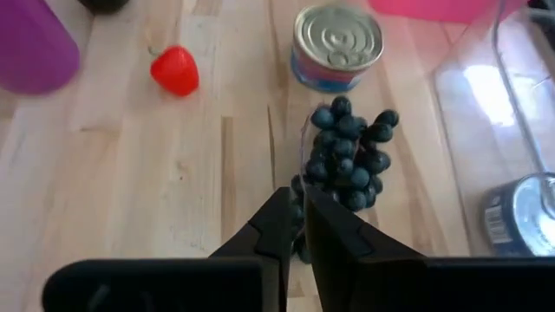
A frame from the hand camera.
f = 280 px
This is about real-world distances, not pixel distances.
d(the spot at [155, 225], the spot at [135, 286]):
8.0 in
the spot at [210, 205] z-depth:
9.1 in
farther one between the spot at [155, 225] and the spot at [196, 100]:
the spot at [196, 100]
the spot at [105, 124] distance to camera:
9.7 in
